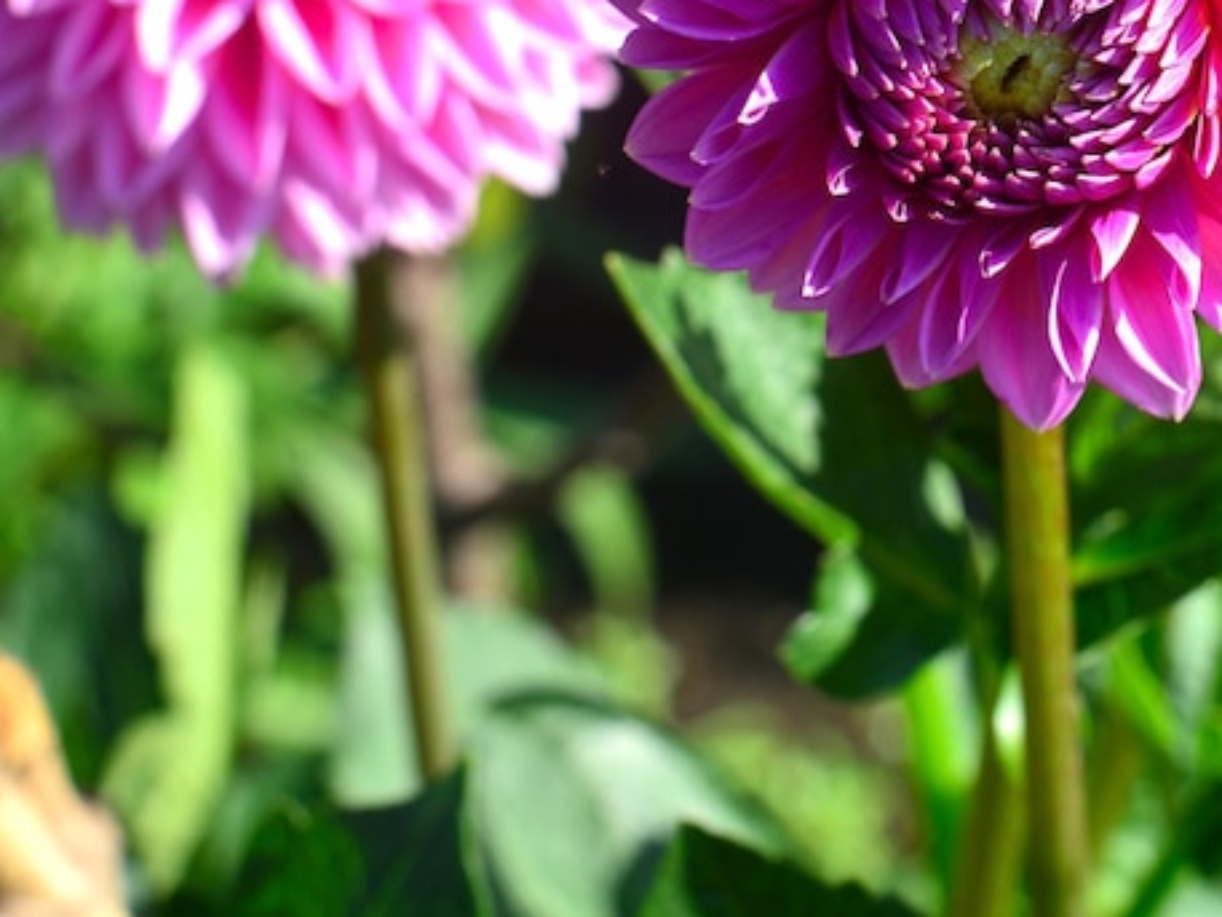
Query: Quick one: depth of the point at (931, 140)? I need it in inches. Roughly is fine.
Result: 15 in
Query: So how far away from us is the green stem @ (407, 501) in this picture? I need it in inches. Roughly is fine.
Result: 22 in
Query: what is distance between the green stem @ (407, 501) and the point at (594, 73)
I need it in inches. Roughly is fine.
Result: 3 in
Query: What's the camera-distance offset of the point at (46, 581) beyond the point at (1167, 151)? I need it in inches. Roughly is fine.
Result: 12 in
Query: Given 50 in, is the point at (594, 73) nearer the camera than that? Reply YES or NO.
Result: YES
